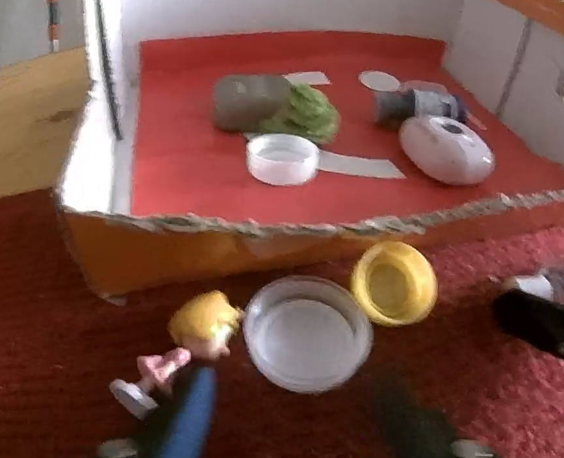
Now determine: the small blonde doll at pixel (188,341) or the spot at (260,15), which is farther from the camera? The spot at (260,15).
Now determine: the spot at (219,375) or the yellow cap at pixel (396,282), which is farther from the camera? The yellow cap at pixel (396,282).
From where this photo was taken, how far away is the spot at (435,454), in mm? About 69 mm.
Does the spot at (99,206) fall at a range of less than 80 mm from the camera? No.
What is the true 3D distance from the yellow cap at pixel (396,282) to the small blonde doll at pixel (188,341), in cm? About 7.9 cm.
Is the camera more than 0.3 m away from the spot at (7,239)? No.
